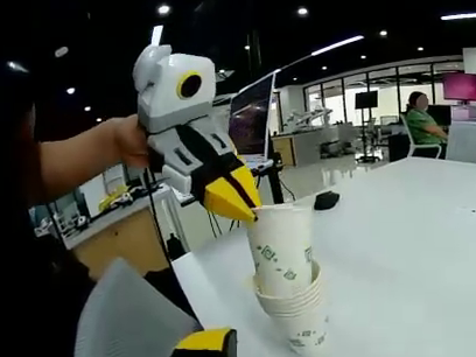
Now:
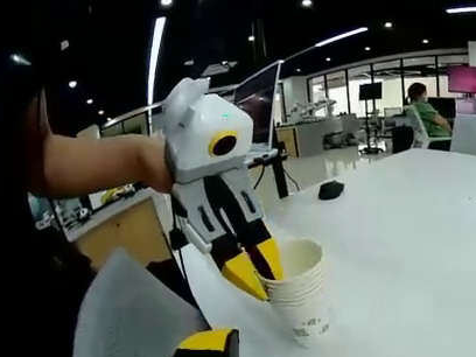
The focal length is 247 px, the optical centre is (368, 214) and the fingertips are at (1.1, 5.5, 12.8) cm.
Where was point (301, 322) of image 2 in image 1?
[296, 333]
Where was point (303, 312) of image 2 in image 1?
[299, 323]
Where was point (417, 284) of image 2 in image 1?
[412, 292]
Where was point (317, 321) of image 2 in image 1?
[313, 333]
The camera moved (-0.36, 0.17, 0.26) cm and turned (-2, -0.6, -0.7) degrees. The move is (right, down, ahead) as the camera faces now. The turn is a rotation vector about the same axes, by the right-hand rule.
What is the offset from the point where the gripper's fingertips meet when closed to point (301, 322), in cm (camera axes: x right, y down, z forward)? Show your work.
In image 1: (296, 333)
Lens distortion: too large to triangulate
Depth ≈ 22.7 cm
Right of the camera ≈ -6.8 cm
Down from the camera ≈ 11.0 cm
From the fingertips = (right, down, depth) − fingertips = (-6.8, 11.0, 22.7) − (1.1, 5.5, 12.8) = (-7.9, 5.5, 9.9) cm
Between the fingers? no
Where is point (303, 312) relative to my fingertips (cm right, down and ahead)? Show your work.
In image 1: (299, 323)
Lens distortion: too large to triangulate
Depth ≈ 22.0 cm
Right of the camera ≈ -6.2 cm
Down from the camera ≈ 9.5 cm
From the fingertips = (right, down, depth) − fingertips = (-6.2, 9.5, 22.0) − (1.1, 5.5, 12.8) = (-7.3, 4.0, 9.2) cm
Between the fingers? no
